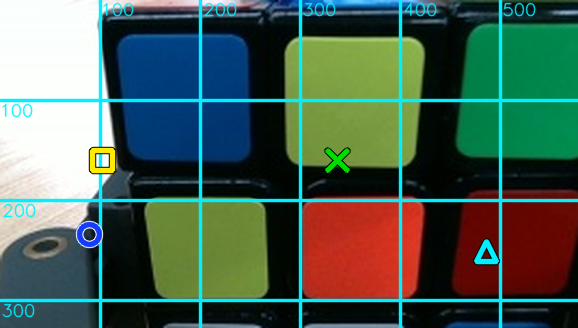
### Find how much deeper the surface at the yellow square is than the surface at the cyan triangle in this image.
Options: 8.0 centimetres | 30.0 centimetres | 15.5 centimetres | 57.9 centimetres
15.5 centimetres

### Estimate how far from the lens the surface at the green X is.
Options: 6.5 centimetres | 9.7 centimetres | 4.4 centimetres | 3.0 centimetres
6.5 centimetres

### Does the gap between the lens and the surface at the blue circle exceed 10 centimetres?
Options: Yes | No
No

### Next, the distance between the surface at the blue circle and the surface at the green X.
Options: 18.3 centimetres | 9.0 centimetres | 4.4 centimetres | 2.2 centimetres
4.4 centimetres

